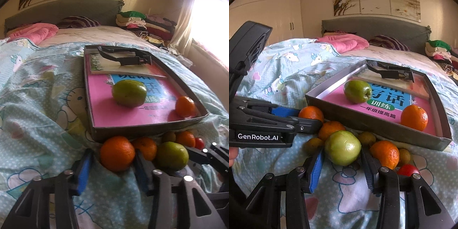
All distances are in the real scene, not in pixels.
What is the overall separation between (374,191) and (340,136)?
6.1 cm

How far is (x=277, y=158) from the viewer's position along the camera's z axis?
0.376ft

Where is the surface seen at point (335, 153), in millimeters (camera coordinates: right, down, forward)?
(-7, 37, 97)

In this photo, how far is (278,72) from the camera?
30.5cm

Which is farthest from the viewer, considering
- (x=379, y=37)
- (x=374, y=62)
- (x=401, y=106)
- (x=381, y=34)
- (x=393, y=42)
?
(x=381, y=34)

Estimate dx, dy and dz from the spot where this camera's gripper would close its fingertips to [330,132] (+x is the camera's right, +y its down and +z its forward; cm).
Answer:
(-1.8, -2.2, 0.7)

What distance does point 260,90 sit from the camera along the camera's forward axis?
0.258 m

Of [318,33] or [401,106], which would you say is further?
[318,33]

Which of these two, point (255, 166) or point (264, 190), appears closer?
point (264, 190)

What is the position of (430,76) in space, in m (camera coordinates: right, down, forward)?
(0.385, -0.178, 0.350)

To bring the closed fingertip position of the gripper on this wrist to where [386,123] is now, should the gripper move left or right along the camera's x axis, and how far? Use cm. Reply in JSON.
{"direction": "right", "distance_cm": 4.6}

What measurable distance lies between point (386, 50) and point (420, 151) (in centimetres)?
123.4

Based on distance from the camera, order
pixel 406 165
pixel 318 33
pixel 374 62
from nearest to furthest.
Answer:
pixel 406 165
pixel 374 62
pixel 318 33

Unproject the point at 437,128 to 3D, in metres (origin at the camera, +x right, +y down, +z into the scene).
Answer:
(0.156, 0.020, 0.130)

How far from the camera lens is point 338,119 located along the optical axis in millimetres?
157

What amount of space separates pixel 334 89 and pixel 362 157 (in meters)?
0.174

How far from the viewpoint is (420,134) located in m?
0.096

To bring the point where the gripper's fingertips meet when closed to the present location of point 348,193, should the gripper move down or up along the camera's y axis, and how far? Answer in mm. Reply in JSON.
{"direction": "down", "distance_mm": 35}

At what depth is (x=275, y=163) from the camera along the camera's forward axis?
0.108 m

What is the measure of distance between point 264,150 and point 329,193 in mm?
119

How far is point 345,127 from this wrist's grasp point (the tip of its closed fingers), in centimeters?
3.9

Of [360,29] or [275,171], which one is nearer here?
[275,171]

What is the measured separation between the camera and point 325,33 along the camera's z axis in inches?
71.23

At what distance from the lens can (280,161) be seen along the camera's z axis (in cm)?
11.0

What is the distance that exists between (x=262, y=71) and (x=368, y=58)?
470 millimetres

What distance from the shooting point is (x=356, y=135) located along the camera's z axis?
141 mm

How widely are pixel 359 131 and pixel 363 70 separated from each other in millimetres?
237
